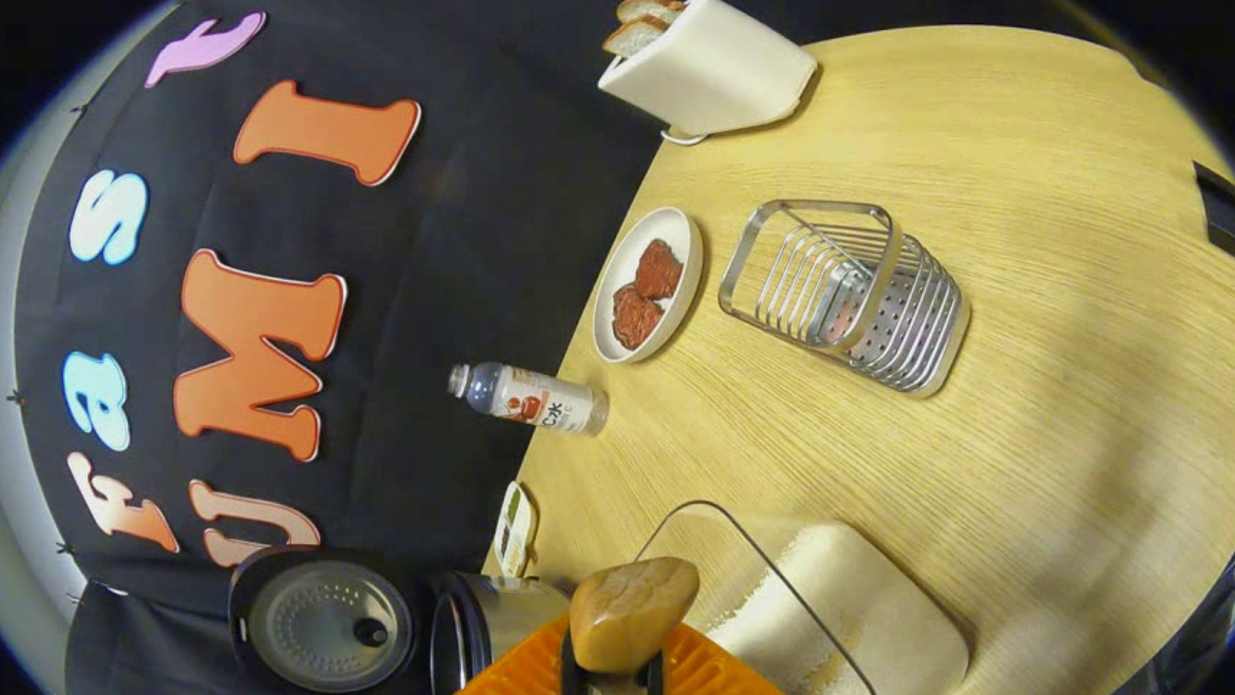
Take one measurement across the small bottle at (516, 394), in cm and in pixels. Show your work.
Physical span ~ 19.3 cm
Edges: (448, 377), (606, 417)
Span in pixels = sqrt((606 - 448)**2 + (417 - 377)**2) = 163 px
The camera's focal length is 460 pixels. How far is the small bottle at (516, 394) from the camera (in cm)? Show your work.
Distance = focal length * physical span / span in pixels = 460 * 19.3 / 163 = 54.5 cm
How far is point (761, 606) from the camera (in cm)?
25.9
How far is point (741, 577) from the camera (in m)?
0.289
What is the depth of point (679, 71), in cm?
29.1
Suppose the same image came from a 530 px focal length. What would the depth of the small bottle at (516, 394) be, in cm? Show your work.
Distance = focal length * physical span / span in pixels = 530 * 19.3 / 163 = 62.8 cm
